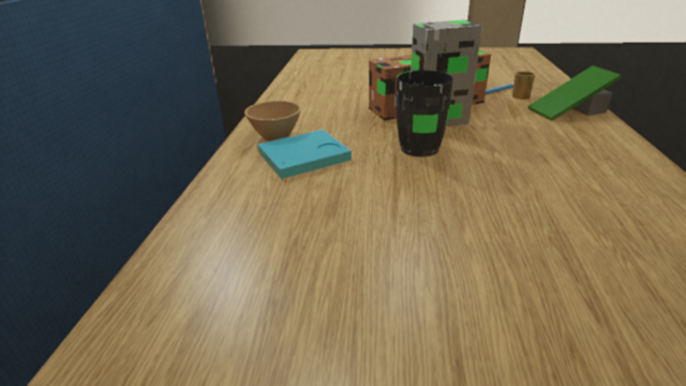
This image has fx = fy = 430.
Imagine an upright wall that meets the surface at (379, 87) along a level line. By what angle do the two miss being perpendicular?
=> 90 degrees.
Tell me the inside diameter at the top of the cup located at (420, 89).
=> 92 millimetres.
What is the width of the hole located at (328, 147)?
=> 41 millimetres.
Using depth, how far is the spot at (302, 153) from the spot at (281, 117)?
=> 172 millimetres.
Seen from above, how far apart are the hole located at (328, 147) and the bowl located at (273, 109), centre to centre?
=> 151 millimetres.
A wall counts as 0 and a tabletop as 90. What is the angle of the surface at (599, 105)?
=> 0 degrees.
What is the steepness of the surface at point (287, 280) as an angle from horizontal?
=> 0 degrees.
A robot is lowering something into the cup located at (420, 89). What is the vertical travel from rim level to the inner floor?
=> 126 millimetres.
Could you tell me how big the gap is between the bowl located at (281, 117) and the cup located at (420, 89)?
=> 189 millimetres.
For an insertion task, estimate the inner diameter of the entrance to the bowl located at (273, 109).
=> 101 millimetres.
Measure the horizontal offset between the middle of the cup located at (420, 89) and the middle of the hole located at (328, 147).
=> 170 millimetres.
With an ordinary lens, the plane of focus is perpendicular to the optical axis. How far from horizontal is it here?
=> 59 degrees.
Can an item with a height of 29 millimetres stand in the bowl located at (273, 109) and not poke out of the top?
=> Yes.
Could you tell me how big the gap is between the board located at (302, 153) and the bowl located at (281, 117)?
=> 18 millimetres.
